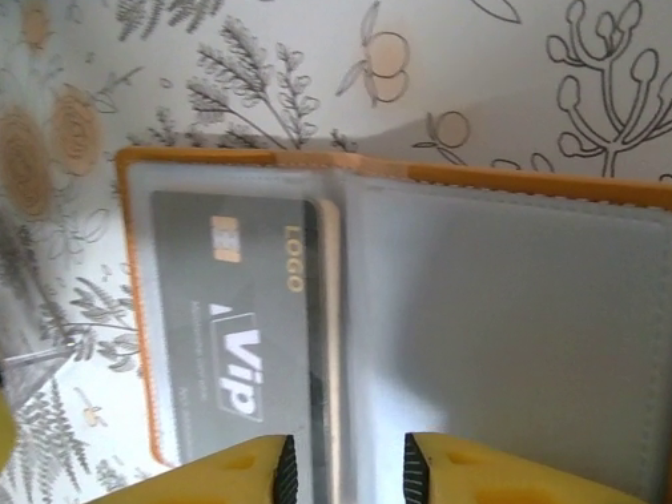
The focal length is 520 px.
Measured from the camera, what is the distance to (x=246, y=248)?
119 millimetres

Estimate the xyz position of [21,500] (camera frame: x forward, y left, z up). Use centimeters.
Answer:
(28.6, 17.4, -13.8)

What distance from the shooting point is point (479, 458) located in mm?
77

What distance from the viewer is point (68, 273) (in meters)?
0.20

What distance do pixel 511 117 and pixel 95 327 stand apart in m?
0.17

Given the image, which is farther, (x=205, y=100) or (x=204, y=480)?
(x=205, y=100)

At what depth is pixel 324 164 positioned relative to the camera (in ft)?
0.38

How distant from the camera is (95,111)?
0.16m

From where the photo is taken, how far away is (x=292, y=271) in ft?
0.38

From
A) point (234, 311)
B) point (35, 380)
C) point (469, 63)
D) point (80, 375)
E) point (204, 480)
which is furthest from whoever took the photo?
point (35, 380)

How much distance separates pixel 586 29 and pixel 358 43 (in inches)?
1.71

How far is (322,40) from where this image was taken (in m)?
0.11

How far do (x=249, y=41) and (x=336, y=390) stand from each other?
8.4 centimetres

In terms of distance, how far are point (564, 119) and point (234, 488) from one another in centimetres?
7.8

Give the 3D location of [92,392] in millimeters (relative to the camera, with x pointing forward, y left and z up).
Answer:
(208, 98, -57)

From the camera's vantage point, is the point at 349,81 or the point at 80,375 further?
the point at 80,375

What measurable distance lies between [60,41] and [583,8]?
0.511 feet

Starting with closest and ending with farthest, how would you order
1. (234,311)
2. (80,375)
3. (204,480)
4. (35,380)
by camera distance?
(204,480) → (234,311) → (80,375) → (35,380)

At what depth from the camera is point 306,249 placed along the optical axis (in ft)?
0.36

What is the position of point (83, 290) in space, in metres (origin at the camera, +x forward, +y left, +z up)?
(0.194, 0.094, -0.014)

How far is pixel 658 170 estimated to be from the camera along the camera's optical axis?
0.266ft

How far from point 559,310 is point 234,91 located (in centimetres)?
9.0

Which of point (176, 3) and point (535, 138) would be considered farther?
point (176, 3)
